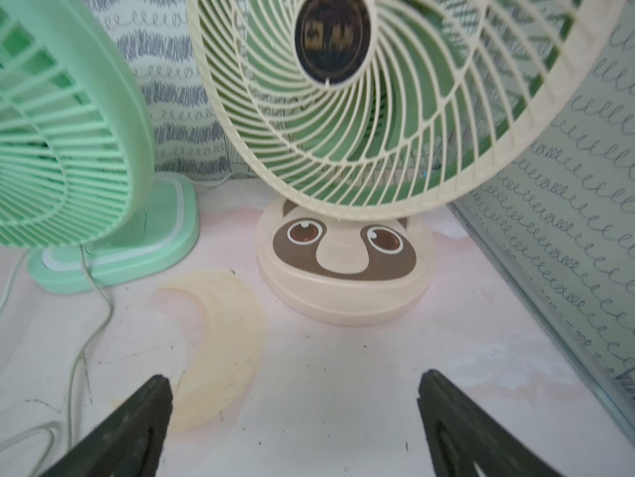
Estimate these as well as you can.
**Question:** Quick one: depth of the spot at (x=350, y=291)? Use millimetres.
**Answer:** 267mm

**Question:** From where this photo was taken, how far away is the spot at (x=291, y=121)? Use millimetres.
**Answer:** 202mm

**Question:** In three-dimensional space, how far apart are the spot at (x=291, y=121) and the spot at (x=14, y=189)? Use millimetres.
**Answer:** 189mm

